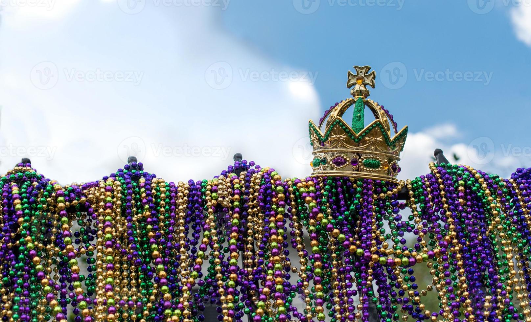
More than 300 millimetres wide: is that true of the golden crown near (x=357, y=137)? No.
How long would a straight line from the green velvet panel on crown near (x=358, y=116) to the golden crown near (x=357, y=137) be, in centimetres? Approximately 4 centimetres.
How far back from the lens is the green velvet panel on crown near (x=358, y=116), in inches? Approximately 47 inches.
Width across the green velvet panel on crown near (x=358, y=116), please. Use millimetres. Approximately 19 millimetres.
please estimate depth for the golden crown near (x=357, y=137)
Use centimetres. Approximately 118 centimetres.
